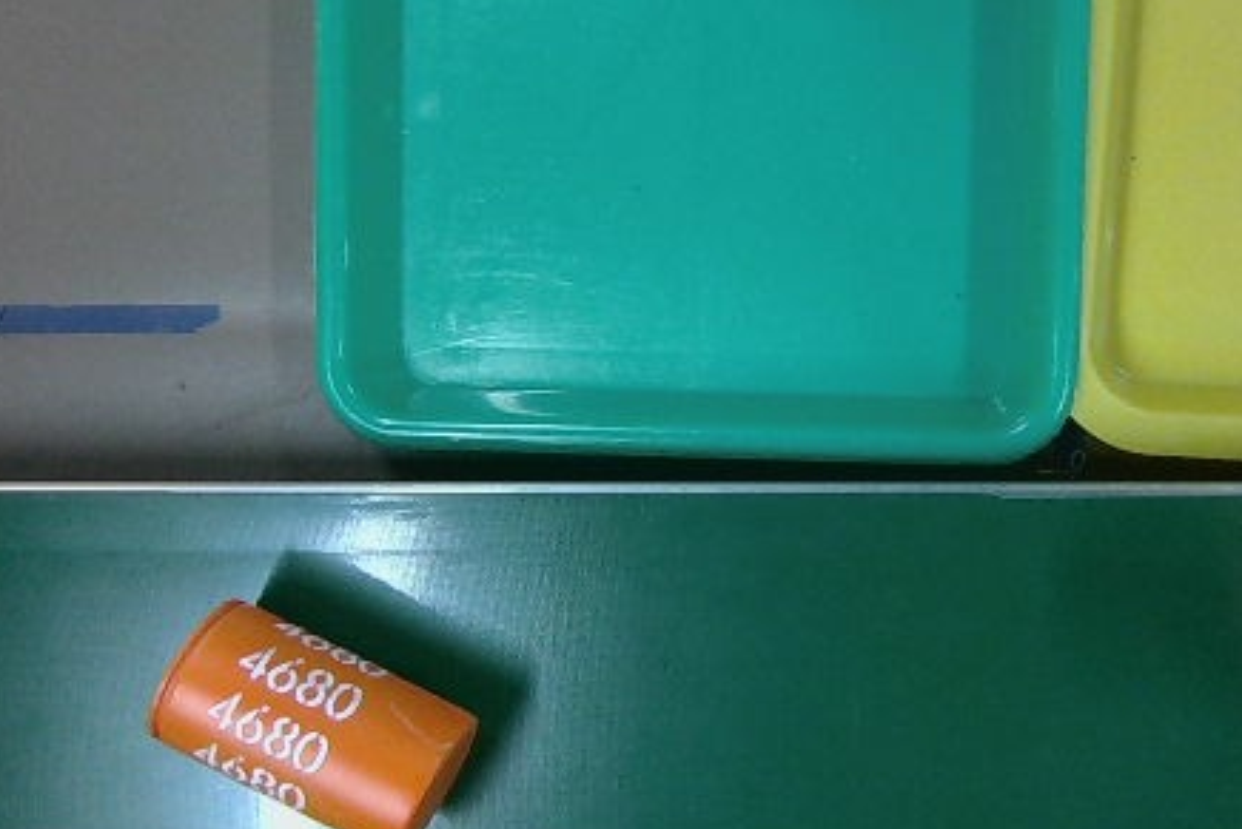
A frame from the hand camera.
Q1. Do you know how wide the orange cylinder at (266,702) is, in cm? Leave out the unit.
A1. 4.5

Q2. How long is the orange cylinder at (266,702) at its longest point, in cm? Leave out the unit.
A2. 8.5

